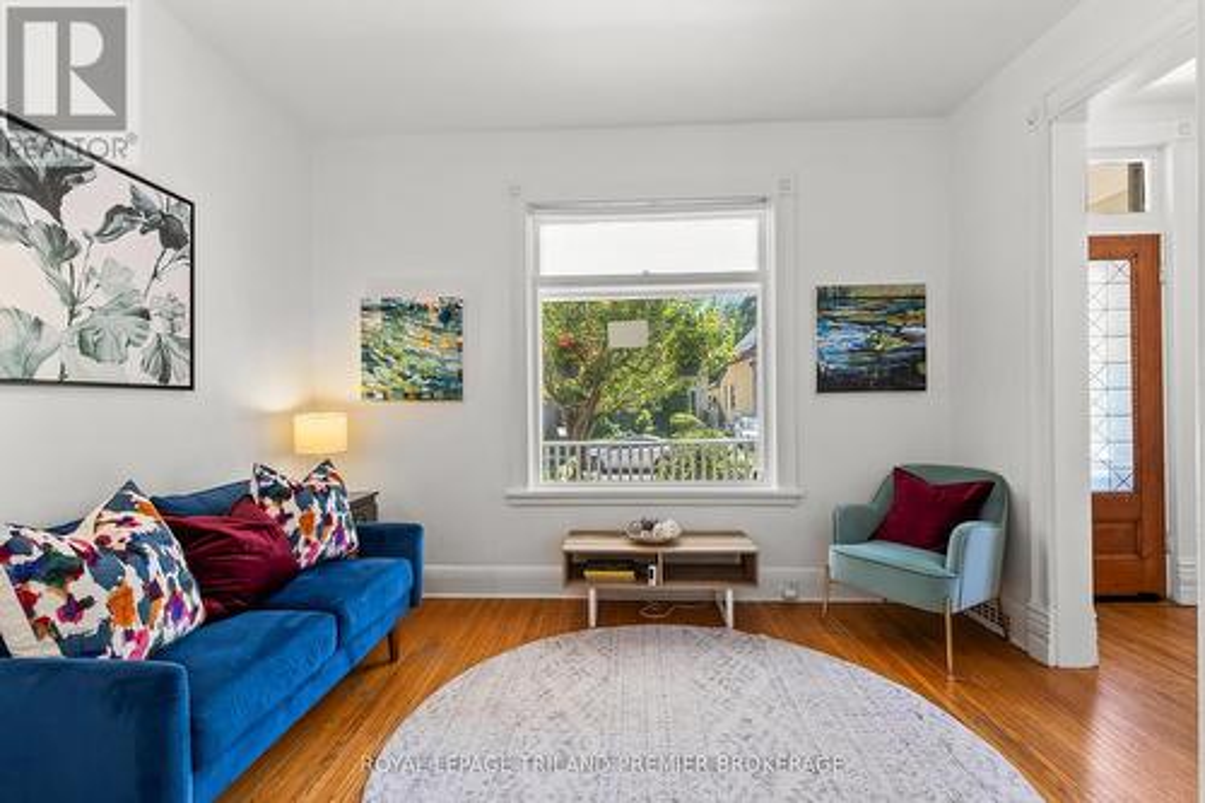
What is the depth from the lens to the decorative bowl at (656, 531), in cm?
328.3
